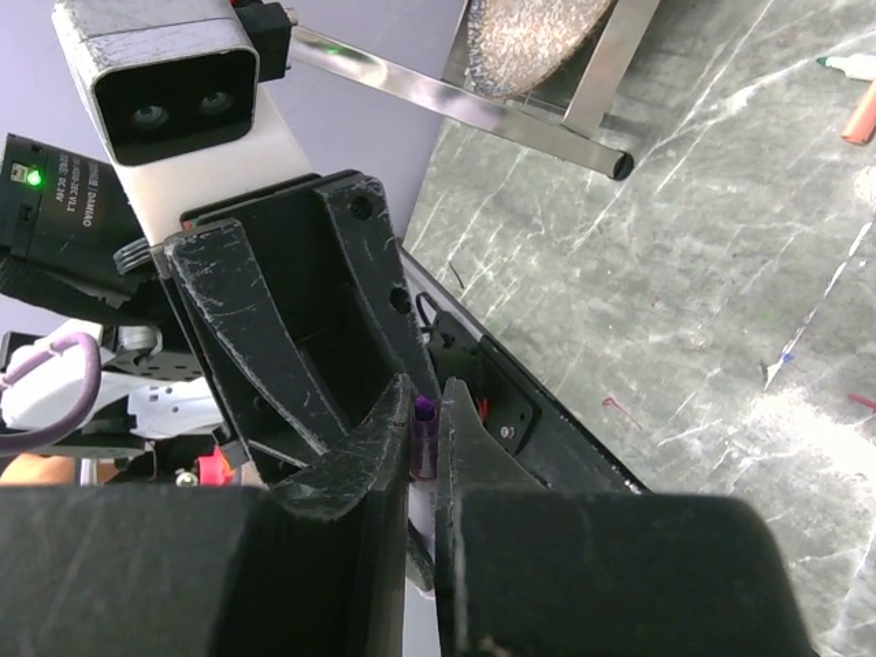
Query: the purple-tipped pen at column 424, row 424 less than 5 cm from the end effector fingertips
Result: Yes
